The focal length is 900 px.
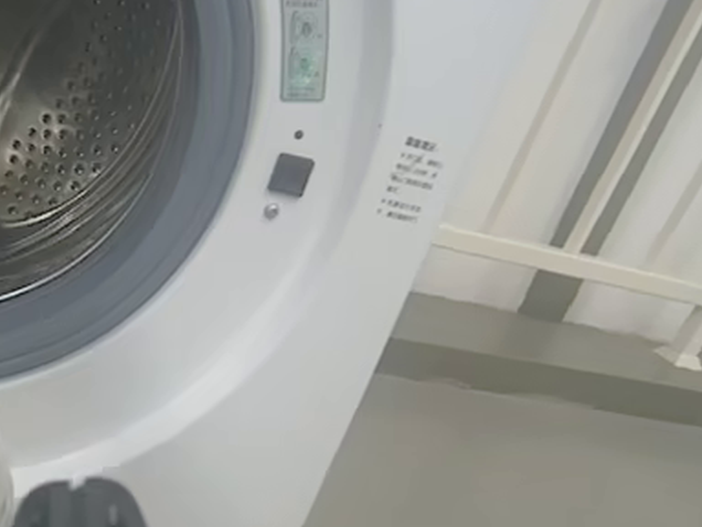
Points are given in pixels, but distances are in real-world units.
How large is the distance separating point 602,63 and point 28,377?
1401mm

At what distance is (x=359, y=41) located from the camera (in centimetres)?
52.2

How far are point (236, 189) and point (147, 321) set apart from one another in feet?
0.31

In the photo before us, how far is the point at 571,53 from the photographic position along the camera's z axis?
1.67m

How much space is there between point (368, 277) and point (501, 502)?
0.85 meters

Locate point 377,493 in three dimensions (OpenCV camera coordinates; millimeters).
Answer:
(38, 303, 1208)

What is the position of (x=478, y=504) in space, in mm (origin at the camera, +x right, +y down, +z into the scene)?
(175, 335, 1298)

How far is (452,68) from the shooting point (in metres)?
0.53

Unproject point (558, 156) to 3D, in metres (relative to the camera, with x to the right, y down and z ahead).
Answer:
(0.347, -0.176, 1.765)

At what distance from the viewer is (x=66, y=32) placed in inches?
30.93

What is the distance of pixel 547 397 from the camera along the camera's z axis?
5.896 ft

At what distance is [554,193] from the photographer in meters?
1.80

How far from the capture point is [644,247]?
192.0 centimetres

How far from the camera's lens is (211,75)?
49.5 cm

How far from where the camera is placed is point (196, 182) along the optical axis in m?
0.51
